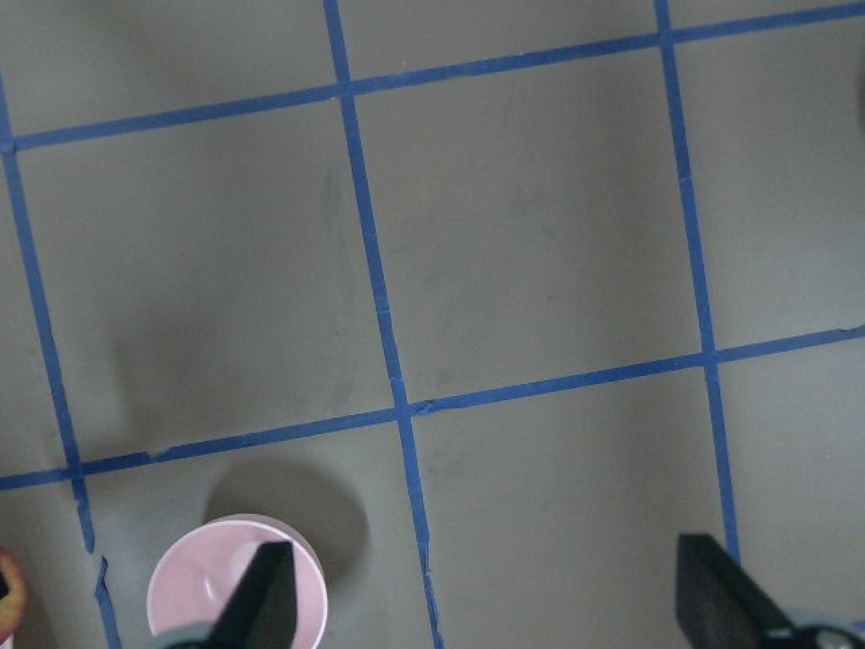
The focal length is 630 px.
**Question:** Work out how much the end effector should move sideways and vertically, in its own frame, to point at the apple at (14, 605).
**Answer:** 0.275 m to the left / 0.138 m down.

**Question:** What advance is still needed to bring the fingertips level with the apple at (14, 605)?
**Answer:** 0.210 m.

